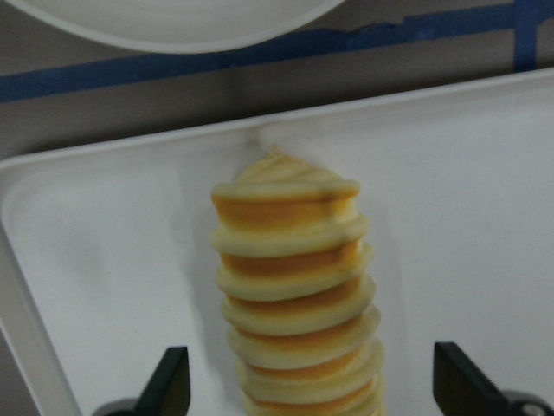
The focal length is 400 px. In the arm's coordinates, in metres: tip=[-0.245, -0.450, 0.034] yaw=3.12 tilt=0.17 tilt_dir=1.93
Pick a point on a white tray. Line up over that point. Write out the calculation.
White tray: at (108, 262)
Going straight down, the gripper lands at: (308, 353)
Offset right in the picture ≈ -0.087 m
Offset up in the picture ≈ 0.027 m
Picture right, in the arm's axes = (cos(yaw), sin(yaw)) = (cos(3.12), sin(3.12)) = (-1.000, 0.022)
Picture up, in the arm's axes = (-sin(yaw), cos(yaw)) = (-0.022, -1.000)
Move = offset right × picture right + offset up × picture up = -0.087 × (-1.000, 0.022) + 0.027 × (-0.022, -1.000) = (0.086, -0.029) m
Goal = tip + move = (-0.245, -0.450) + (0.086, -0.029) = (-0.159, -0.479) m
Distance to move = √(0.086² + (-0.029)²) = 0.091 m
Lined up already (within 0.02 m)? 0.091 ≥ 0.02, so no
